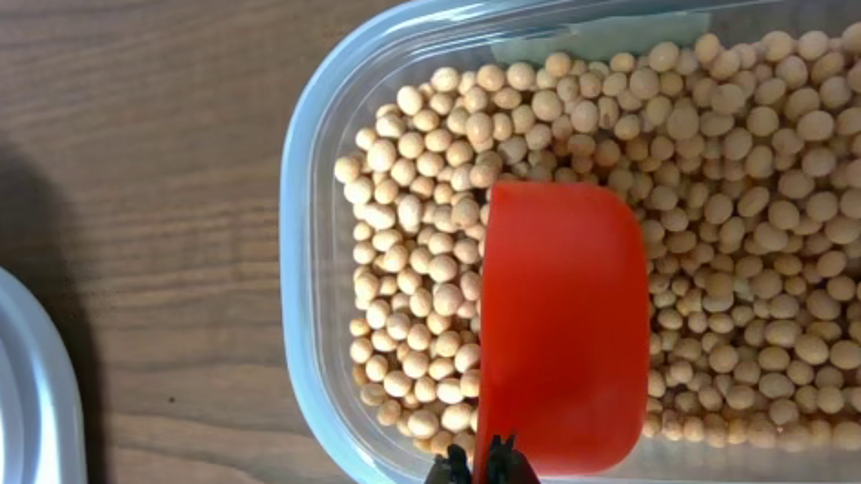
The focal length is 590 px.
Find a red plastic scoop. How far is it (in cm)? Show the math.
Position in the image: (567, 293)
Endpoints: (558, 474), (573, 185)
Span in the image = sqrt((573 - 558)^2 + (474 - 185)^2) = 289 px
Physical span: about 5.7 cm
Distance from the camera = focal length * physical span / span in the image = 590 * 5.7 / 289 = 11.6 cm
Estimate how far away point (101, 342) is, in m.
0.243
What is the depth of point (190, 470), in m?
0.231
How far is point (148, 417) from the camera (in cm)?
23.7
